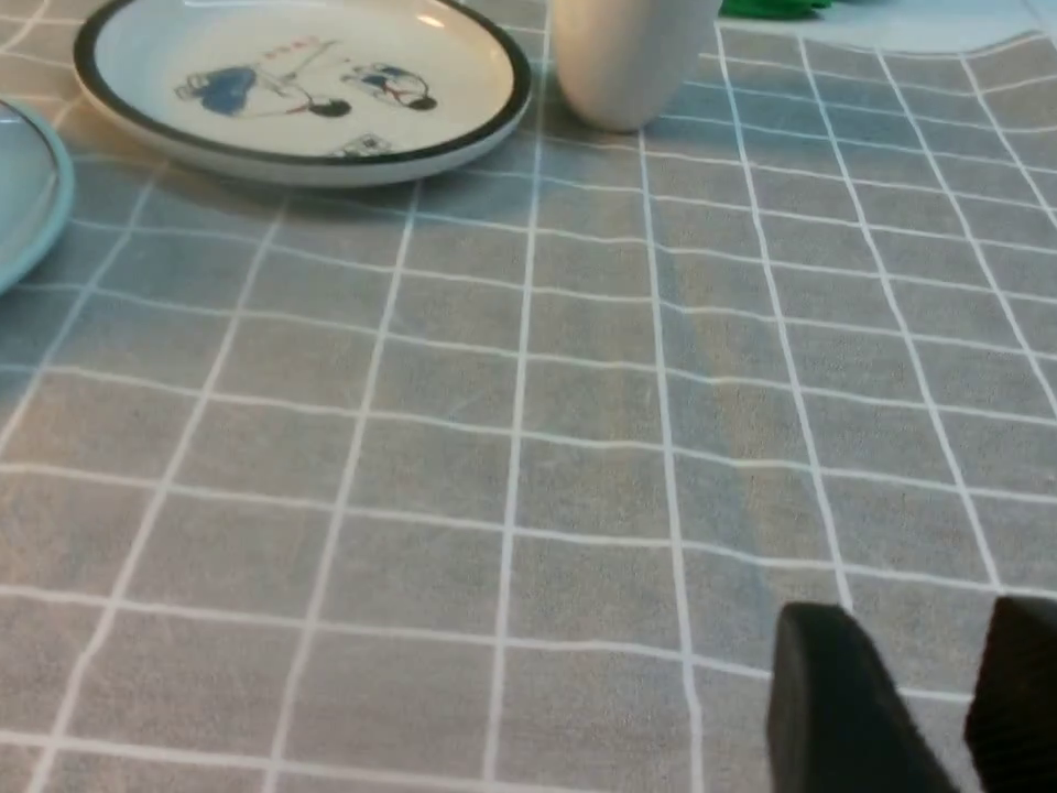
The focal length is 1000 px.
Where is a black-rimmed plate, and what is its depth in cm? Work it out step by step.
Pixel: (295, 91)
Edge pixels: (87, 93), (530, 93)
Span in the image = 530 - 87 = 443 px
True span ≈ 17.6 cm
Depth = focal length · true span / span in the image = 1000 · 17.6 / 443 = 39.7 cm
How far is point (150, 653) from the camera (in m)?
0.241
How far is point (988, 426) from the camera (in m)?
0.352
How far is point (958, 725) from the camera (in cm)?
26.0
